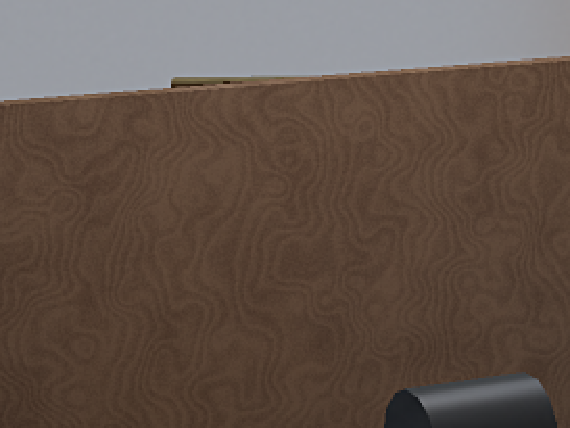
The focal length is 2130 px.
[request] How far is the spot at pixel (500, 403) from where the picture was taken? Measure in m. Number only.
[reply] 1.07
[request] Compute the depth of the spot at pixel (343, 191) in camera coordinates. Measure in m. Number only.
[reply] 1.83
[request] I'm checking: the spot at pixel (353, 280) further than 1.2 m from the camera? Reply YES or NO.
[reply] YES
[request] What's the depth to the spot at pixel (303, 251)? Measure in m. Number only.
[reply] 1.82
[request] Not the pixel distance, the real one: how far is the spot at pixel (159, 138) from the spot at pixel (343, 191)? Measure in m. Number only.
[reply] 0.18
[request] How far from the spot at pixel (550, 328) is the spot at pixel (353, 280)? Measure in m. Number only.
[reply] 0.22
